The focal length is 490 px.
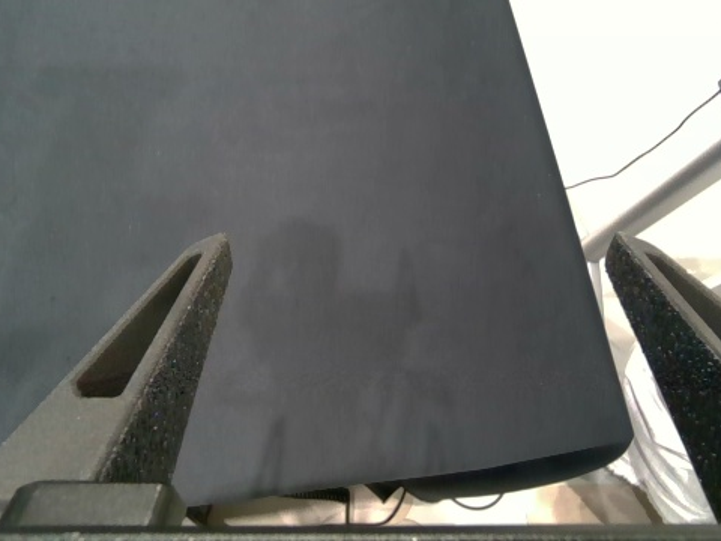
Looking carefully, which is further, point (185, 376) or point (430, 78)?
point (430, 78)

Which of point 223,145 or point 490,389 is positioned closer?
point 490,389

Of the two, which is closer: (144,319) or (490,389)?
(144,319)

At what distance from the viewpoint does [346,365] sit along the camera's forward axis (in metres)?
0.342

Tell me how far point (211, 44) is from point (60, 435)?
0.426 m

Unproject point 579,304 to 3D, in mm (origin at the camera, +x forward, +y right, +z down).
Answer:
(376, 171, 26)

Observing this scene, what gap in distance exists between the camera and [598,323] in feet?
1.223

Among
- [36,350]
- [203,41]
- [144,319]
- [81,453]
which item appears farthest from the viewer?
[203,41]

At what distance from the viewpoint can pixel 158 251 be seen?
1.171 ft

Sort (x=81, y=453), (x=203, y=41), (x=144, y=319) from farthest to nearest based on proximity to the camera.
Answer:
(x=203, y=41), (x=144, y=319), (x=81, y=453)

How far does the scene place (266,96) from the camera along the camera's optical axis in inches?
16.24

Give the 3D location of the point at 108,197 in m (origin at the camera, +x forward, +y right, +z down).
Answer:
(0.367, -0.187, -0.054)

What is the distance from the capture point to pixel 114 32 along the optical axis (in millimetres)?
419

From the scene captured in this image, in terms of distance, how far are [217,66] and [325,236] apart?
18.1 centimetres

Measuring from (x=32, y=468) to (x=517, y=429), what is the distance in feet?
1.064

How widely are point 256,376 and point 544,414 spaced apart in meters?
0.205

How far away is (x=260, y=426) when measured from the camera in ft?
1.057

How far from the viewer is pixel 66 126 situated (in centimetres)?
38.4

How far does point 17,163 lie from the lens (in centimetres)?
37.0

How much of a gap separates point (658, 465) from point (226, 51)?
0.914 metres

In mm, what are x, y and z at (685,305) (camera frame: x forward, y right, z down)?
(93, 64, 7)

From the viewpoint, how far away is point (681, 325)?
91 millimetres

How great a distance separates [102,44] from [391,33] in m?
0.250
